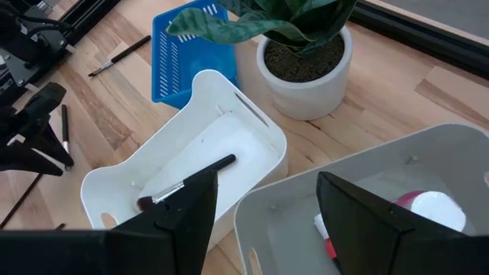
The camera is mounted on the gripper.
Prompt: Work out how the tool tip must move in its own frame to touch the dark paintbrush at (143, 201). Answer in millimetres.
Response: 136mm to the left, 123mm down, 162mm forward

